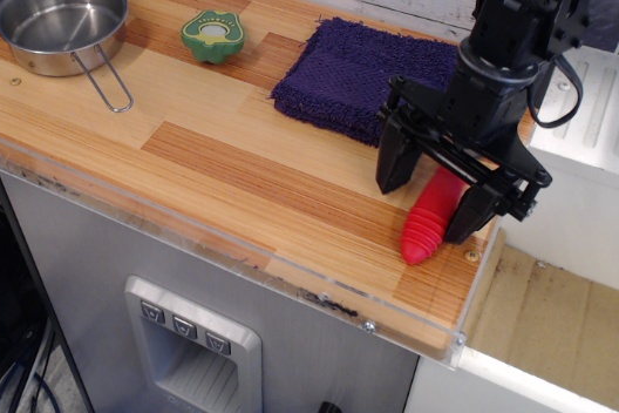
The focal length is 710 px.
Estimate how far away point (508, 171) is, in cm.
38.0
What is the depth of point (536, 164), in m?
0.371
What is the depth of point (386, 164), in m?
0.423
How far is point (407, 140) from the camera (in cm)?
40.8
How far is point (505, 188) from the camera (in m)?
0.374
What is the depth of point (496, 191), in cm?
37.1
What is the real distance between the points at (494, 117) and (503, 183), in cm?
3.6
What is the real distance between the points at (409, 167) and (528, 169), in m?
0.082
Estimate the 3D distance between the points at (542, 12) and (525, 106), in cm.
7.5
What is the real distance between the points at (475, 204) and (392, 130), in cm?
6.2
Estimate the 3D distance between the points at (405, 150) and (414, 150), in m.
0.015
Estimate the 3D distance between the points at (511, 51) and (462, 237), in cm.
11.2
